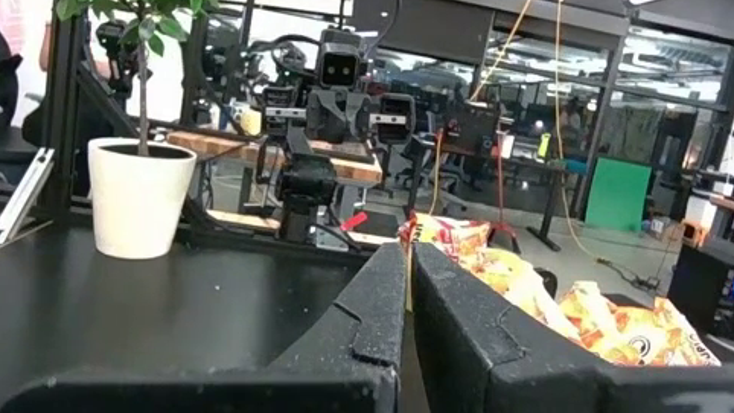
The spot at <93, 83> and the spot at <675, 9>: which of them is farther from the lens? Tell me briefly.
The spot at <675, 9> is deeper.

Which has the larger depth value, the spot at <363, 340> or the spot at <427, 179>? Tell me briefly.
I'd go with the spot at <427, 179>.

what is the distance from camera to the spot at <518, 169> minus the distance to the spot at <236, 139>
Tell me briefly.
Around 321 centimeters deeper.

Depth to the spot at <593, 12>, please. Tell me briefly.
464 centimeters, roughly.

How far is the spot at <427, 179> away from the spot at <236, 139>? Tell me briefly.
~327 centimeters

